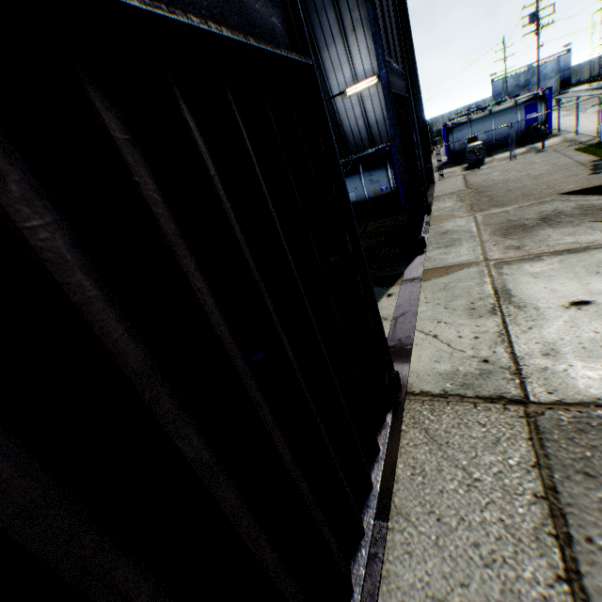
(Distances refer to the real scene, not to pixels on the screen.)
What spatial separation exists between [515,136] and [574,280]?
24084 millimetres

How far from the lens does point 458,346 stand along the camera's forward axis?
512 centimetres

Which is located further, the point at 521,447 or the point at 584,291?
the point at 584,291

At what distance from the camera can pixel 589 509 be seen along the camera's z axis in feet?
8.96

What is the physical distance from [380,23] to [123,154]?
30.4 feet

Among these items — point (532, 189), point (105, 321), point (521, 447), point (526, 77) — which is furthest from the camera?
point (526, 77)

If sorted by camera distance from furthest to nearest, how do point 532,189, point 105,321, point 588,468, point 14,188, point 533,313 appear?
point 532,189 → point 533,313 → point 588,468 → point 105,321 → point 14,188

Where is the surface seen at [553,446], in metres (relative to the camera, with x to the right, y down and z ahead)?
(2.75, 1.59, 3.28)

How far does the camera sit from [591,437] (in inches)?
127

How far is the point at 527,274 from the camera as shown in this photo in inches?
250

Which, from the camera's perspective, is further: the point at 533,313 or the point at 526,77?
the point at 526,77

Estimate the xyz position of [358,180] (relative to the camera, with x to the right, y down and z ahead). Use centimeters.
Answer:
(292, -609, 1517)

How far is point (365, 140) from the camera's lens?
1727cm

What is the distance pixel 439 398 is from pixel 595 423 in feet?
5.29

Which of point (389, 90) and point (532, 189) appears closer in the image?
point (389, 90)

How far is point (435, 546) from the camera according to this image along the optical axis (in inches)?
113

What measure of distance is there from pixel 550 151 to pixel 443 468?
60.7ft

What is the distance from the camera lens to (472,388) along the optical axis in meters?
4.28

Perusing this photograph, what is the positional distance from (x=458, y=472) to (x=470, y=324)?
2.96m

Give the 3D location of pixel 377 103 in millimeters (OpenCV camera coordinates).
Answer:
(4051, -10414, 15906)

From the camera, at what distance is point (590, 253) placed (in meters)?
6.25

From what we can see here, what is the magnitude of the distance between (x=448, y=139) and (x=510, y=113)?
424cm

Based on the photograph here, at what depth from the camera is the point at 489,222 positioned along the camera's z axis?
9.55 meters
